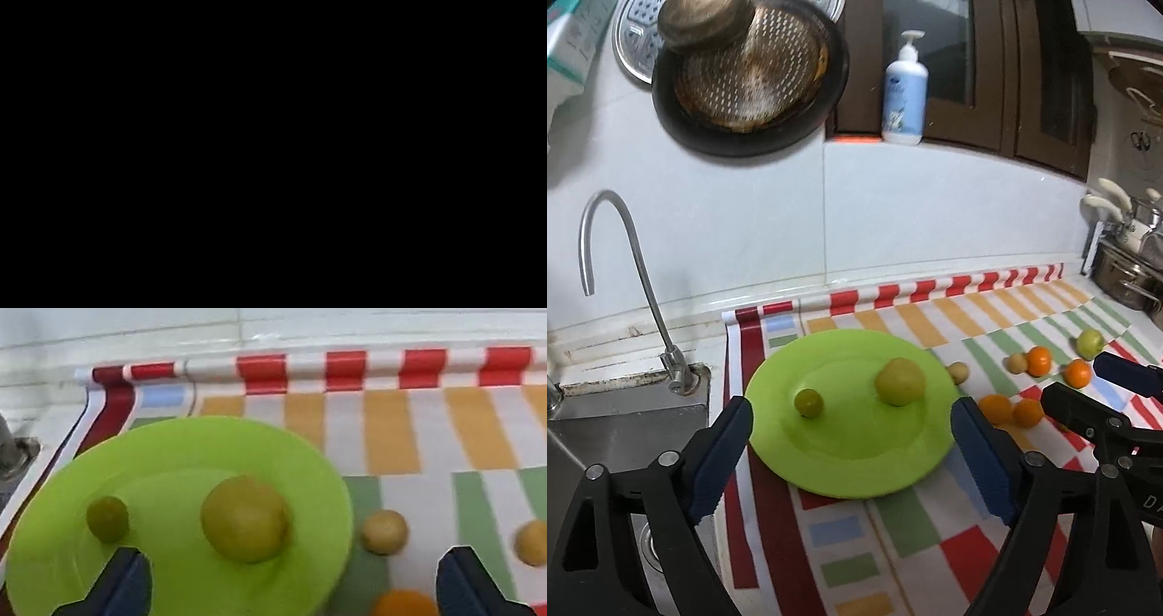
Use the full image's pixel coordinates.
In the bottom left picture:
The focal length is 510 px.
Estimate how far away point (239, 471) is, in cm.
35.5
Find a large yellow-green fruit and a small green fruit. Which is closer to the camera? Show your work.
Large yellow-green fruit: at (246, 518), depth ≈ 26.9 cm
Small green fruit: at (107, 517), depth ≈ 30.1 cm
Compare the depths: 26.9 < 30.1
Closer: large yellow-green fruit
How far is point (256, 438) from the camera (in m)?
0.369
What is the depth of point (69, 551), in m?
0.299
